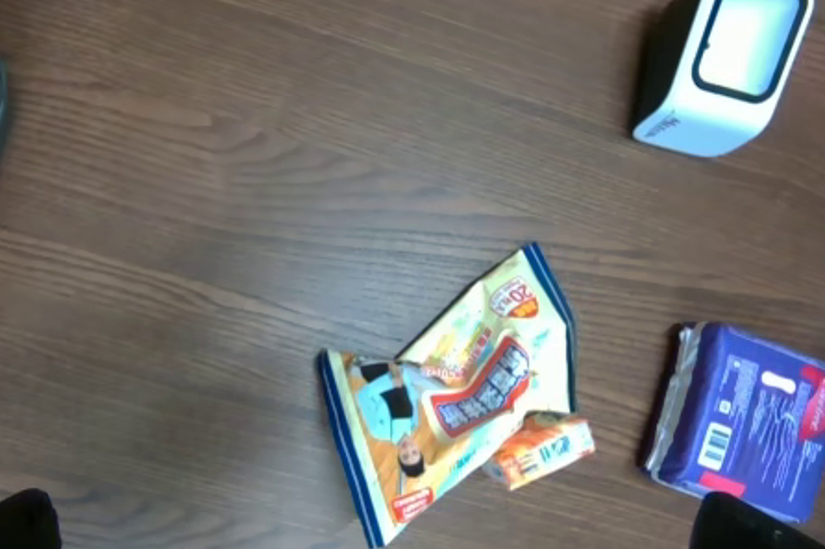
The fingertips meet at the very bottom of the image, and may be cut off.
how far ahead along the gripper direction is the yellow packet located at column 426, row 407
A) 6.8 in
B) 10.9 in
B) 10.9 in

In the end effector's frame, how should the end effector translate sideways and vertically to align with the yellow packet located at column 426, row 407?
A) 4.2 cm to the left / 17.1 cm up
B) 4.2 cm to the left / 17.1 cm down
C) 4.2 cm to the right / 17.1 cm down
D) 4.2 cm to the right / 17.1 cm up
C) 4.2 cm to the right / 17.1 cm down

